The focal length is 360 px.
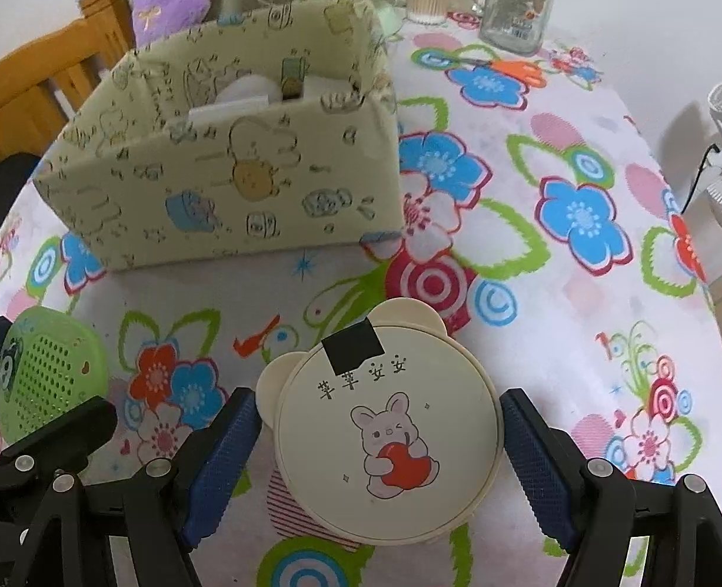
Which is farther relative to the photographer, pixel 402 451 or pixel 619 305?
pixel 619 305

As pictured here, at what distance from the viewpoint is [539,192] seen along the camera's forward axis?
0.231 meters

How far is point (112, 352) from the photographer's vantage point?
0.627 ft

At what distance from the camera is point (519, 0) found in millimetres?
270

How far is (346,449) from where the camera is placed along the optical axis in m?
0.104

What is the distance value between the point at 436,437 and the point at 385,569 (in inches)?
3.69

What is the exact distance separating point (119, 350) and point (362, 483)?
181mm

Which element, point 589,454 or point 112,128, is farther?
point 112,128

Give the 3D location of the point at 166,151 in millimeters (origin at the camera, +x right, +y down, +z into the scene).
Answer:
(-84, -61, 131)

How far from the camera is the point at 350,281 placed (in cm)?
20.5

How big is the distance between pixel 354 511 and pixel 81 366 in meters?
0.115

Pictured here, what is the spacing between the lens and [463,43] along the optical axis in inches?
13.47

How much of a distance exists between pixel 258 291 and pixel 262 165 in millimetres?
81

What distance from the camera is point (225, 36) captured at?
205 mm

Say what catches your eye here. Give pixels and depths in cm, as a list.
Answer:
- cream round bear-eared case (384, 437): 10.5 cm

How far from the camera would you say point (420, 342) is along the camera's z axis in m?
0.117

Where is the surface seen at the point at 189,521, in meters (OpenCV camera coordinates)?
(-0.038, 0.049, 0.062)

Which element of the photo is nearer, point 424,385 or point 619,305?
point 424,385
